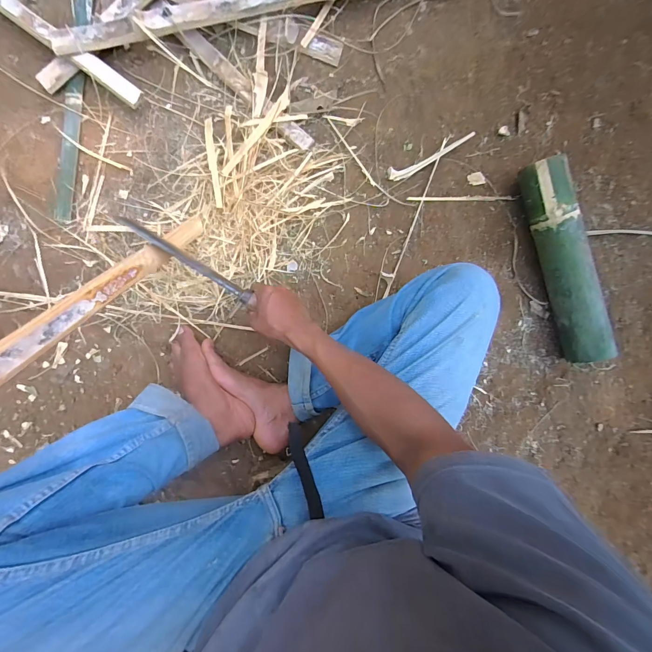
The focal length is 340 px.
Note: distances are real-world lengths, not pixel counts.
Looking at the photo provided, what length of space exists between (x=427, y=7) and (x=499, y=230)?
44.6cm

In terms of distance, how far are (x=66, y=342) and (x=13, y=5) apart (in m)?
0.586

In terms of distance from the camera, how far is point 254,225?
625 millimetres

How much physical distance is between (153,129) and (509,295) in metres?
0.759

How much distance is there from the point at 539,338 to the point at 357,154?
0.510 meters

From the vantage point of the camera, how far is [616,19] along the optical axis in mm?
684

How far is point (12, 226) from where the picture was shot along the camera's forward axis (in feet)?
2.079

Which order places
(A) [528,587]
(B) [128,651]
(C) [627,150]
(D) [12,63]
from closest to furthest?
(A) [528,587] < (B) [128,651] < (D) [12,63] < (C) [627,150]

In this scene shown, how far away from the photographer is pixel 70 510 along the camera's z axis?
383 mm

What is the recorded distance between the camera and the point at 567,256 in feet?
2.004

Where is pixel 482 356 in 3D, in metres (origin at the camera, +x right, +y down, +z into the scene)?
(0.219, 0.043, 0.474)

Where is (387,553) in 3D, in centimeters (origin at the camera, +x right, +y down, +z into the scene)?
(5.3, 19.5, 29.1)

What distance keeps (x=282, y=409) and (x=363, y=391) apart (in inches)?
10.04

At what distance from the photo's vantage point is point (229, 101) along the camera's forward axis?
629 mm

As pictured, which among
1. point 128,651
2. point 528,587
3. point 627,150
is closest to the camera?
point 528,587

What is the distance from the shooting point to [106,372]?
653mm

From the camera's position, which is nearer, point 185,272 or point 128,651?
point 128,651

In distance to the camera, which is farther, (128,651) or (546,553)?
(128,651)

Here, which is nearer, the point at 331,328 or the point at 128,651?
the point at 128,651

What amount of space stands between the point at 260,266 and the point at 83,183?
0.361m

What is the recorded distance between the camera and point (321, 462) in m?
0.445

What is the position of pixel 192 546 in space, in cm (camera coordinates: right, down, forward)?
(-15.3, 25.2, 38.8)

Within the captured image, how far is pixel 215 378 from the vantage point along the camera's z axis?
0.597m
